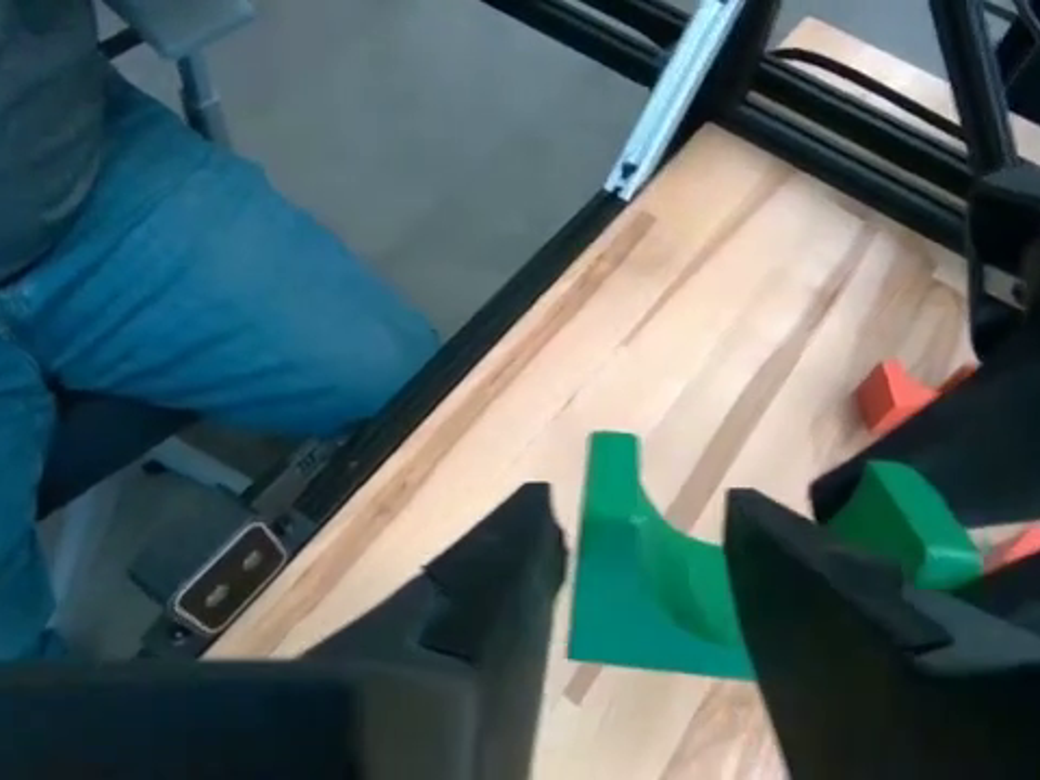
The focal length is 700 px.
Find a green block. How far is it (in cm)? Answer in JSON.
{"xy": [898, 523], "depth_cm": 11.2}
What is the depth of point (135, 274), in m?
0.610
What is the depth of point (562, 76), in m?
1.748
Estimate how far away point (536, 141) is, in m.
1.613
